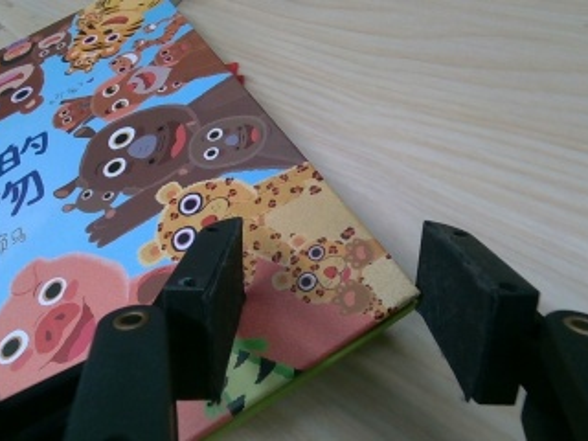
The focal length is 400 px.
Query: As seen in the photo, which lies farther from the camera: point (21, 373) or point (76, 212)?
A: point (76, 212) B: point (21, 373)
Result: A
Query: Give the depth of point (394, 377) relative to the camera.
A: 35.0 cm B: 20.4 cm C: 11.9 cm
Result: C
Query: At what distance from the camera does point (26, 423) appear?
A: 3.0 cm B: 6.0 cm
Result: B
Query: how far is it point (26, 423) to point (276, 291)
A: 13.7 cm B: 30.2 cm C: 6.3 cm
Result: C
